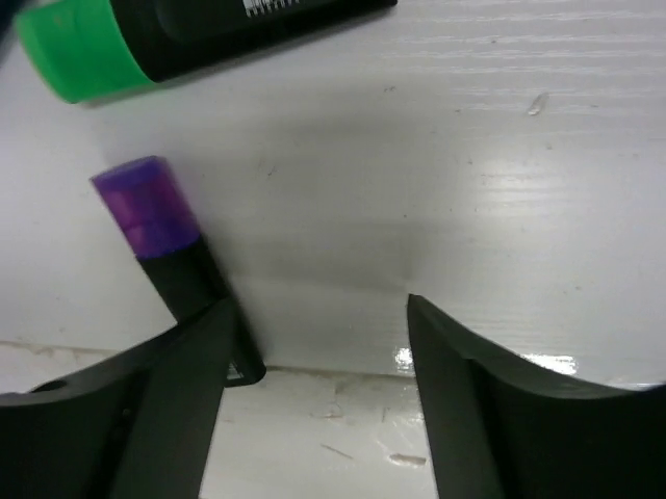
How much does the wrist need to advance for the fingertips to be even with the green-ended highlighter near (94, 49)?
Still 3.3 cm.

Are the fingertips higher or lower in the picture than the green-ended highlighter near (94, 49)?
The fingertips are lower in the picture.

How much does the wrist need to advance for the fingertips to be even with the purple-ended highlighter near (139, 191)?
Still 2.5 cm.

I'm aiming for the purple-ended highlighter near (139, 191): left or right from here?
Left.

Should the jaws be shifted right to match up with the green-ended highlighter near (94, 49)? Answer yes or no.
No.

